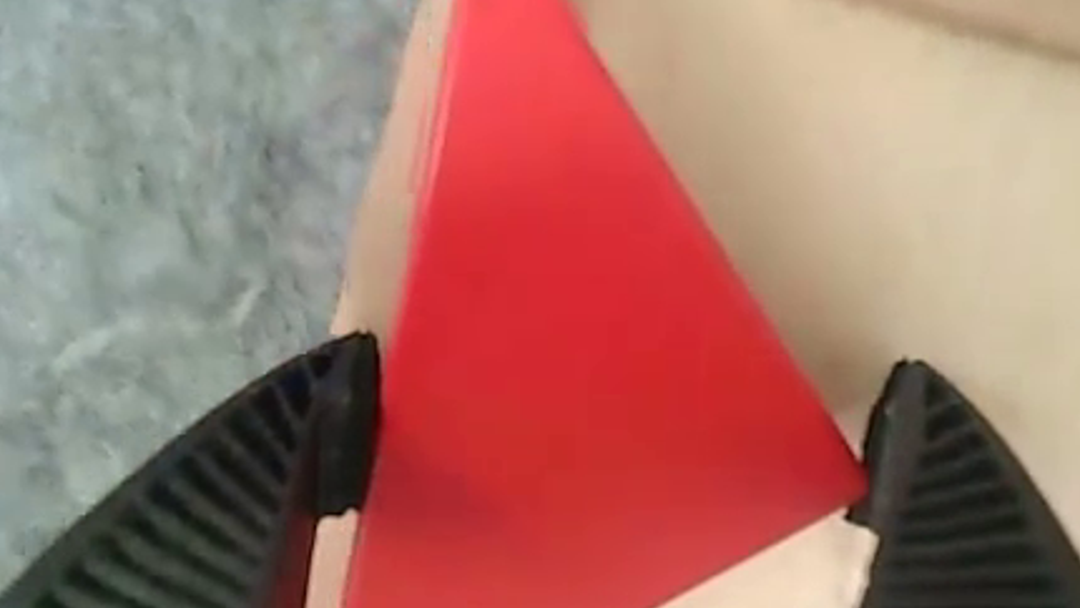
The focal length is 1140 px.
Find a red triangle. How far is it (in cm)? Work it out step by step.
Location: (568, 320)
Opposite edges: (393, 332), (828, 412)
Size in pixels = √((828 - 393)² + (412 - 332)²) = 442 px
True size ≈ 4.3 cm
Depth = focal length · true size / size in pixels = 1140 · 4.3 / 442 = 11.1 cm
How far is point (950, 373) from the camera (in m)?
0.121
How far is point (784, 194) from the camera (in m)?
0.121
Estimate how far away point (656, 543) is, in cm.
11.5
